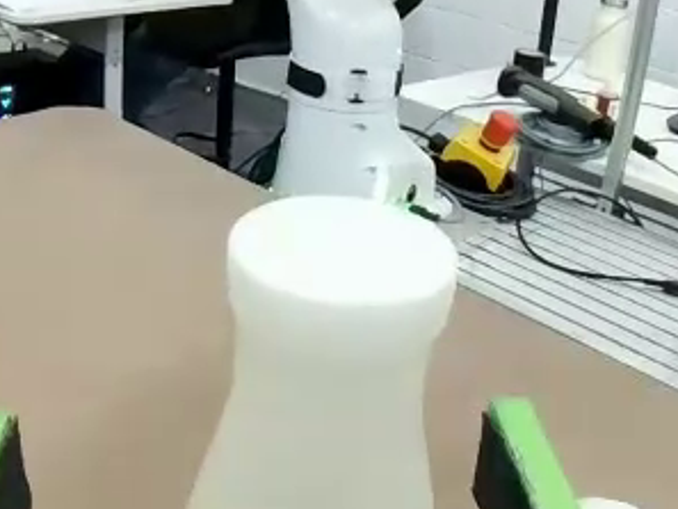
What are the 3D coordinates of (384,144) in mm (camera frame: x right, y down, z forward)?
(46, -107, 811)

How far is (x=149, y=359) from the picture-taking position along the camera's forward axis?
0.424m

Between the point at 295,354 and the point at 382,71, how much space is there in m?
0.643

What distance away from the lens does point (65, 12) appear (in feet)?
5.421

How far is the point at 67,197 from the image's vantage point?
1.950 feet

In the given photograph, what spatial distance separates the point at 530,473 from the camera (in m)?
0.119

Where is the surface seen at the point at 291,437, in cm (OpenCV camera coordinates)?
(-1.0, 4.0, 17.6)

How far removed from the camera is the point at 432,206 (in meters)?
0.898

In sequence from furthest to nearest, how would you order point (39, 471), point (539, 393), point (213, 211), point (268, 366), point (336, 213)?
point (213, 211)
point (539, 393)
point (39, 471)
point (336, 213)
point (268, 366)

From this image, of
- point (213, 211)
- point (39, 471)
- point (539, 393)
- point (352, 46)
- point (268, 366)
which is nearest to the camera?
point (268, 366)

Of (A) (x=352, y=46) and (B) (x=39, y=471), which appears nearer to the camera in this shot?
(B) (x=39, y=471)

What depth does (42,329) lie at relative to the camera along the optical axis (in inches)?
17.15

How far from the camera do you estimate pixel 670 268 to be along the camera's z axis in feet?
2.890

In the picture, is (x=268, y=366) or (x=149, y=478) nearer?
(x=268, y=366)

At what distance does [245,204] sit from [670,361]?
0.414 m

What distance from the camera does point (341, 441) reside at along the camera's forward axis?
0.175 m

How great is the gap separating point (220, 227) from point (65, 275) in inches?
4.78

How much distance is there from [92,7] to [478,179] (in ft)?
3.652

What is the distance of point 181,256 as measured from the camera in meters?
0.529

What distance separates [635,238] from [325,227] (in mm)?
839

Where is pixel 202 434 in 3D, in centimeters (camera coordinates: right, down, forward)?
(-6.2, 8.4, 37.4)

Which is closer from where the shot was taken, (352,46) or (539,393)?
(539,393)

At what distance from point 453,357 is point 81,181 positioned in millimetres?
331
